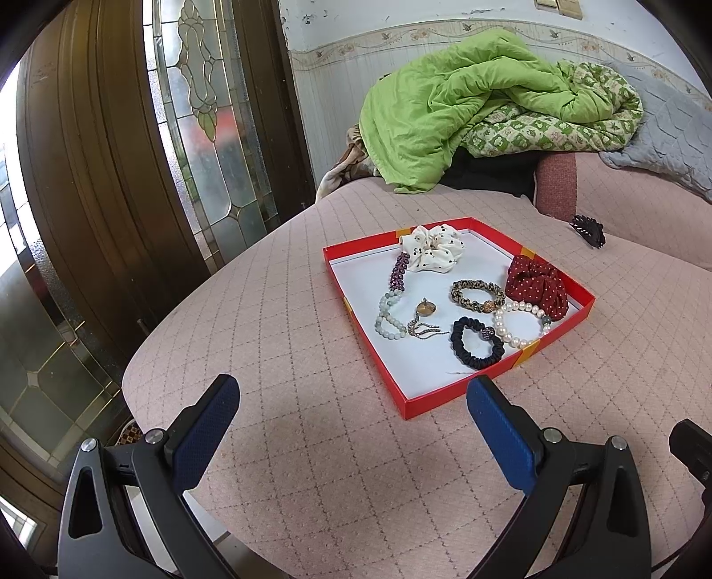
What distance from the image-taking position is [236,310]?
34.3 centimetres

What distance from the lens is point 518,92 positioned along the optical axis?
1.475ft

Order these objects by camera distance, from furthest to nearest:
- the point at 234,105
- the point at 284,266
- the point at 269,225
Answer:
1. the point at 269,225
2. the point at 234,105
3. the point at 284,266

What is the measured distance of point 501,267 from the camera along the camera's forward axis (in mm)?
340

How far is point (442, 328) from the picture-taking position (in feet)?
0.87

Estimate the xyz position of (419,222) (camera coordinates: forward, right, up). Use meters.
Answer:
(0.496, 0.125, 0.142)

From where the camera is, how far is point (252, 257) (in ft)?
1.55

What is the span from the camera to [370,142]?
0.64 meters

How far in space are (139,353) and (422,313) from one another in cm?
41.0

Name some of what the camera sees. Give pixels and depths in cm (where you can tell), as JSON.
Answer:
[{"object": "bead strand", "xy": [394, 296]}, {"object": "red dotted scrunchie", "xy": [536, 285], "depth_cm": 25.4}, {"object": "green quilt", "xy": [467, 107], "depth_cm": 51.9}, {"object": "leopard hair tie", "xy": [476, 294]}, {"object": "white dotted scrunchie", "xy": [434, 248], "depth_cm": 35.4}, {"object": "shallow red tray", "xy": [443, 397], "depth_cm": 19.3}]

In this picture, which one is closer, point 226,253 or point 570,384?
point 570,384

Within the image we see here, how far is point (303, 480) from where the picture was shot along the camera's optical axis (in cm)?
16.7

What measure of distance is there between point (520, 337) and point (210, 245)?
2.794ft

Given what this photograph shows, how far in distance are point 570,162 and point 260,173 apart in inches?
38.20

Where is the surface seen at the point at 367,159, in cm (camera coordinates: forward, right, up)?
(71.1, 3.9, 39.3)

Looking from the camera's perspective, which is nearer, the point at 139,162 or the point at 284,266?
the point at 284,266

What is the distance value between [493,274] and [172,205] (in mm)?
787

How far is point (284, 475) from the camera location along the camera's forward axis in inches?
6.70
